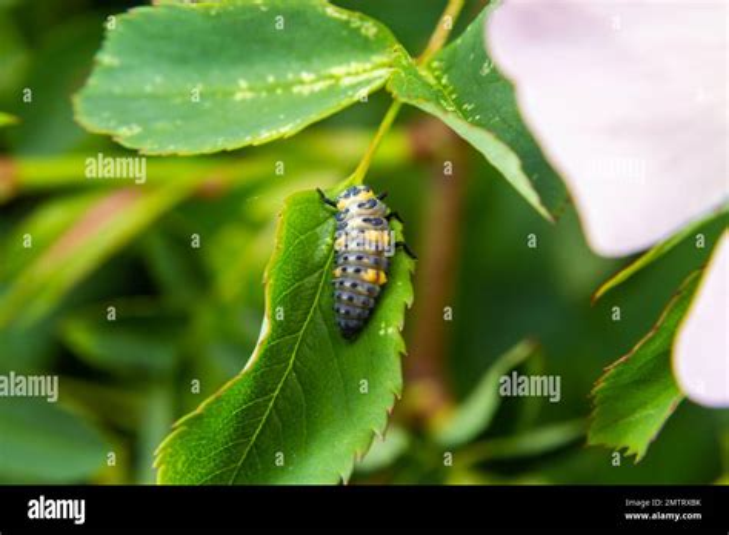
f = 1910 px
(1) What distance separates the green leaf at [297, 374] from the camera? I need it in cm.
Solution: 12.8
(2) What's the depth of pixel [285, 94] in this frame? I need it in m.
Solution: 0.133
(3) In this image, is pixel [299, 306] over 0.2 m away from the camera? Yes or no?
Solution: no
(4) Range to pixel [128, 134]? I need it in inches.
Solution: 5.3
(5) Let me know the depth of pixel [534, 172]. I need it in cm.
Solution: 11.8
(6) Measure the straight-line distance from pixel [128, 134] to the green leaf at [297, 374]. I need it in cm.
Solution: 2.1
